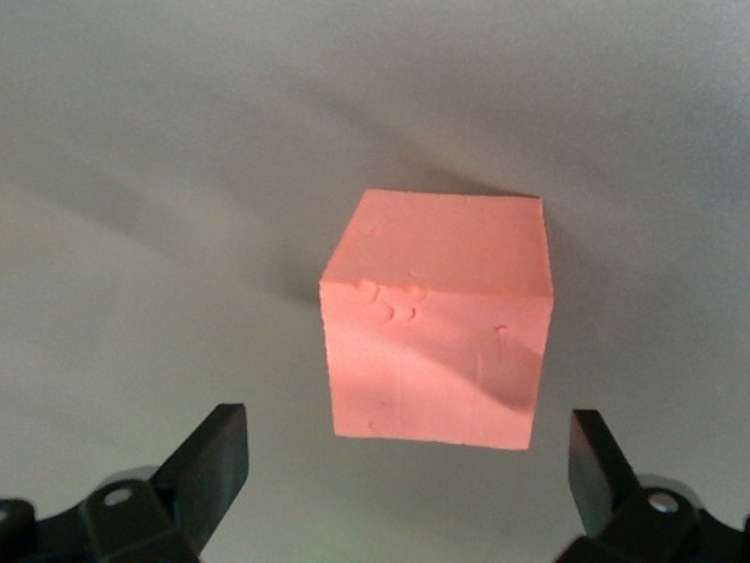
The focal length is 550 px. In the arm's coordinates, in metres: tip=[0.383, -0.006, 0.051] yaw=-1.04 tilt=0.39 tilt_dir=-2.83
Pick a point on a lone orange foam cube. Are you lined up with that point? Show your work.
Lone orange foam cube: at (441, 314)
Going straight down, the gripper lands at: (412, 421)
Gap right in the picture ≈ 0.010 m
Gap up in the picture ≈ 0.041 m
Picture right, in the arm's axes = (cos(yaw), sin(yaw)) = (cos(-1.04), sin(-1.04)) = (0.506, -0.862)
Picture up, in the arm's axes = (-sin(yaw), cos(yaw)) = (0.862, 0.506)
Move = gap right · picture right + gap up · picture up = 0.010 · (0.506, -0.862) + 0.041 · (0.862, 0.506) = (0.040, 0.012) m
Target = tip + move = (0.383, -0.006) + (0.040, 0.012) = (0.423, 0.006) m
Distance to move = √(0.040² + 0.012²) = 0.042 m
Lined up (within 0.02 m)? 0.042 ≥ 0.02, so no
